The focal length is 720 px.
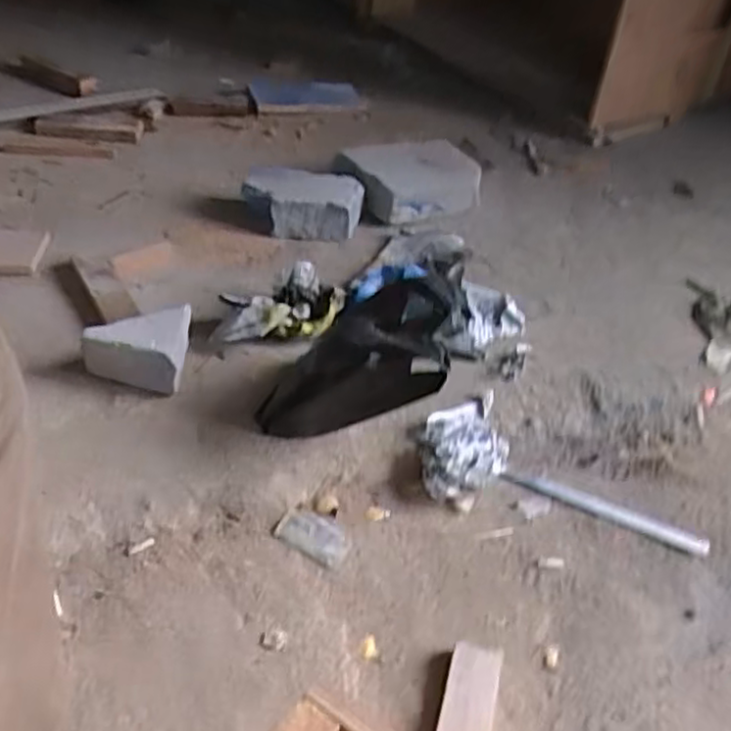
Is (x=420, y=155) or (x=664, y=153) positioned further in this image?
(x=664, y=153)

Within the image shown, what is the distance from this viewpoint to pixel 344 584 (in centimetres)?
81.3

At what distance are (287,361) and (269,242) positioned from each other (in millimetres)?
347

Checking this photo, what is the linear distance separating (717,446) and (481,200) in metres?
0.65

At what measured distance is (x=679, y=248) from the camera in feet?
4.50

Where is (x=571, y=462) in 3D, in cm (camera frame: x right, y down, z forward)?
(28.1, 13.2, 98.1)

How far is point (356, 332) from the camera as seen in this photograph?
2.647ft

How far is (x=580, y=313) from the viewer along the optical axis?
1.19 m

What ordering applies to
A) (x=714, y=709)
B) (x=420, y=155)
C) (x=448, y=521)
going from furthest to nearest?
(x=420, y=155) > (x=448, y=521) > (x=714, y=709)

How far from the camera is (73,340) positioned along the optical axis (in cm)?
106.1

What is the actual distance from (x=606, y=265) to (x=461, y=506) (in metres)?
0.65

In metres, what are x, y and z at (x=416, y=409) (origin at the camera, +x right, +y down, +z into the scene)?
(0.068, 0.057, 0.947)

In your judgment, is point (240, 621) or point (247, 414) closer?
point (240, 621)

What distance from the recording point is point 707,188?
160.9 centimetres

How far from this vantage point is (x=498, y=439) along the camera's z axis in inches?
37.04

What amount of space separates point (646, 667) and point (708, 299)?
68.2 cm

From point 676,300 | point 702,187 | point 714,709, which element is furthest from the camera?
point 702,187

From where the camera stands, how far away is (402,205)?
1341mm

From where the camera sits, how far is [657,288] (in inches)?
49.30

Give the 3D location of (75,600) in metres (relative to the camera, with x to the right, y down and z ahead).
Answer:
(-0.308, 0.250, 0.765)

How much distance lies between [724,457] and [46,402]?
92.6 centimetres

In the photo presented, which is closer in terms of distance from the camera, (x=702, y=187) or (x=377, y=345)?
(x=377, y=345)

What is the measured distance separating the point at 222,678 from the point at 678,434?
0.70m
